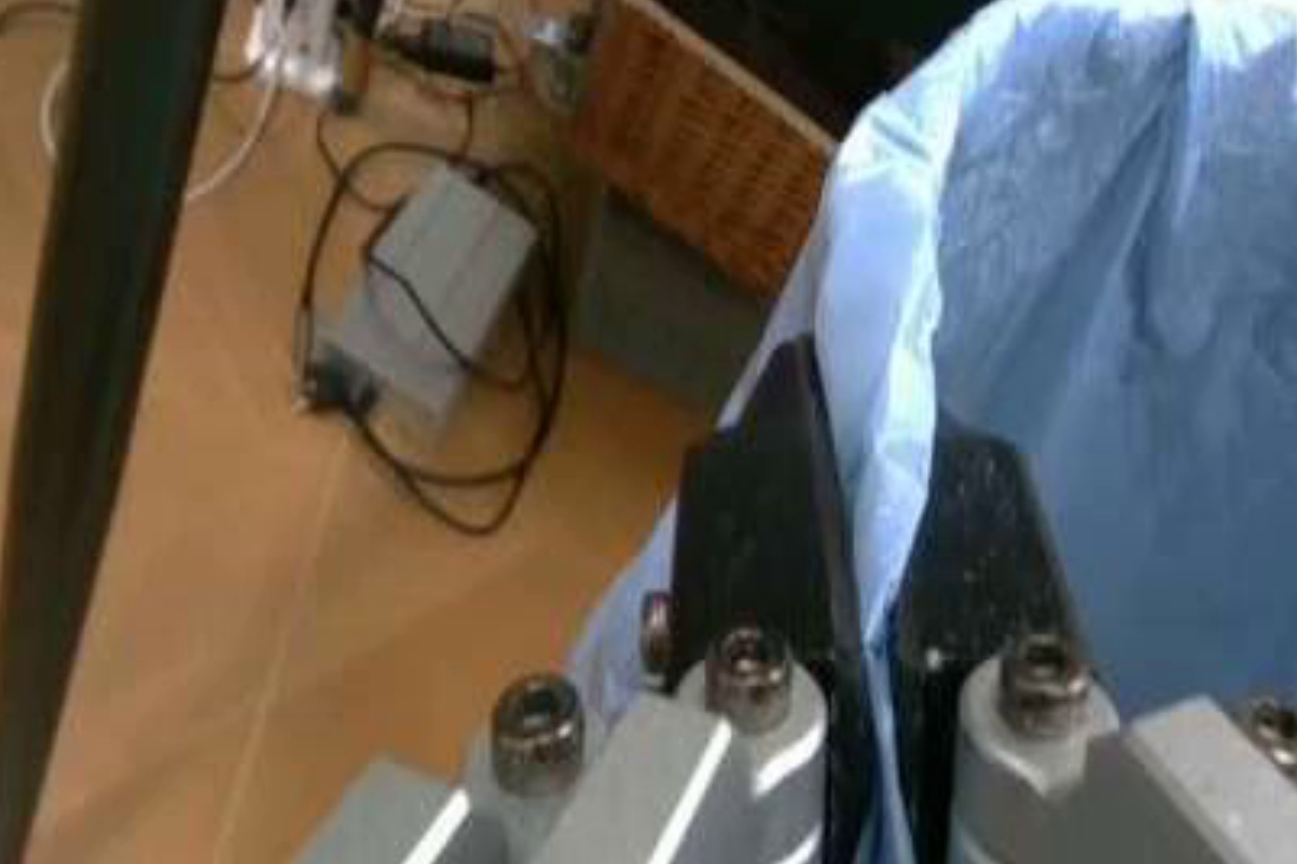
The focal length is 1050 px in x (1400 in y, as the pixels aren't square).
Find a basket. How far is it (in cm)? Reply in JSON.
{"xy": [690, 147], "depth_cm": 109.5}
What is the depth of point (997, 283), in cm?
18.1
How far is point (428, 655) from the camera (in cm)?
92.9
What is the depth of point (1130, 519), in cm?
22.1
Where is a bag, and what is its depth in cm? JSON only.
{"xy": [1279, 367], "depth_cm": 20.7}
